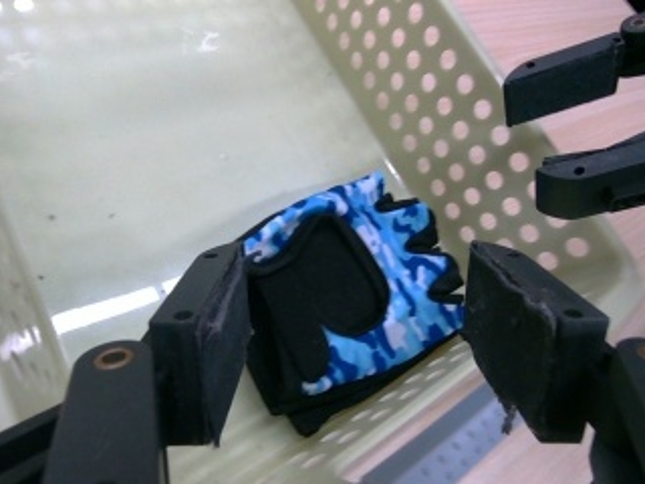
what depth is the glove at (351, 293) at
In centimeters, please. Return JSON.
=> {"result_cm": 19.0}
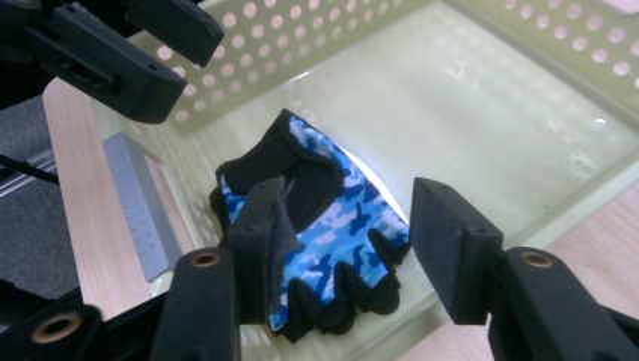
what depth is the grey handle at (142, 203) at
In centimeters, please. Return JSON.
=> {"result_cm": 13.6}
